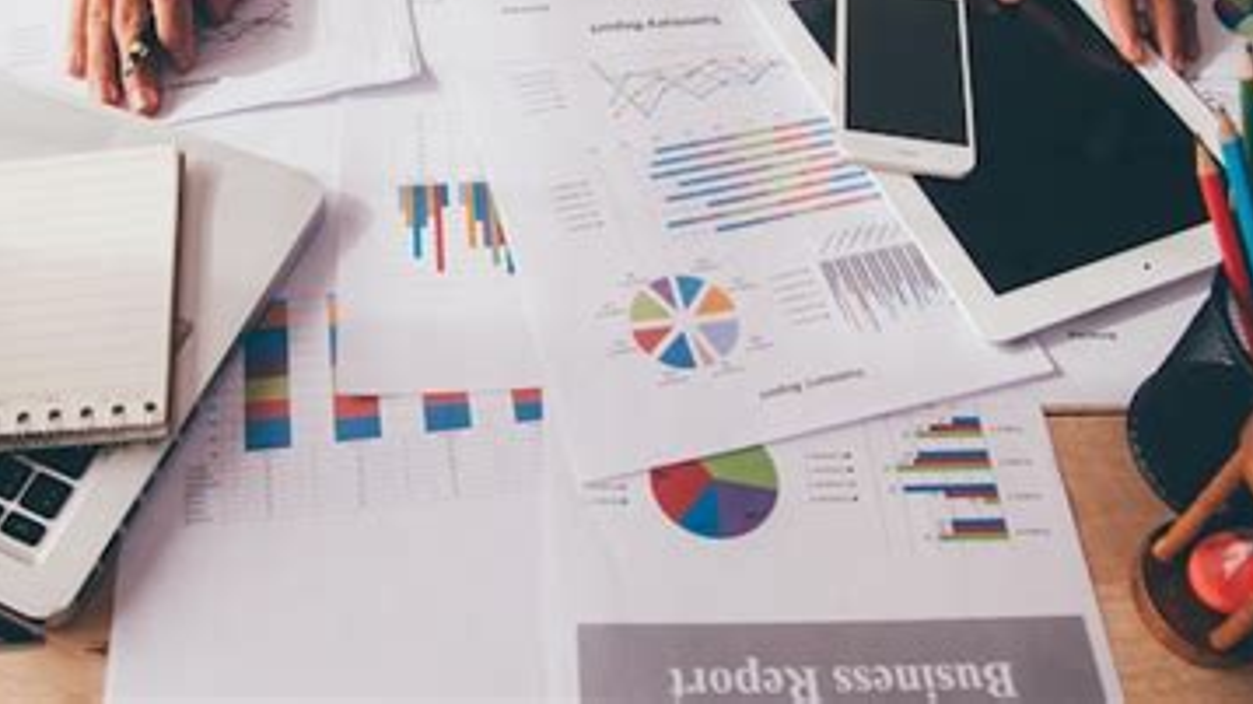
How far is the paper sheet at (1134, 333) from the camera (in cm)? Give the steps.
Edges: (1041, 402), (1211, 275)
Physical size ≈ 10.6 cm
Size in pixels = √((1211 − 1041)² + (402 − 275)²) = 212 px
Focal length ≈ 1410 px
Depth = focal length × physical size ÷ size in pixels = 1410 × 10.6 ÷ 212 = 70.5 cm
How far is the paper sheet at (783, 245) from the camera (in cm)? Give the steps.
Edges: (578, 475), (1049, 359)
Physical size ≈ 25.3 cm
Size in pixels = √((1049 − 578)² + (475 − 359)²) = 485 px
Depth = focal length × physical size ÷ size in pixels = 1410 × 25.3 ÷ 485 = 73.6 cm
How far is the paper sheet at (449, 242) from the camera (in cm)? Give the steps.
Edges: (435, 91), (435, 391)
Physical size ≈ 15.6 cm
Size in pixels = 391 − 91 = 300 px
Depth = focal length × physical size ÷ size in pixels = 1410 × 15.6 ÷ 300 = 73.3 cm
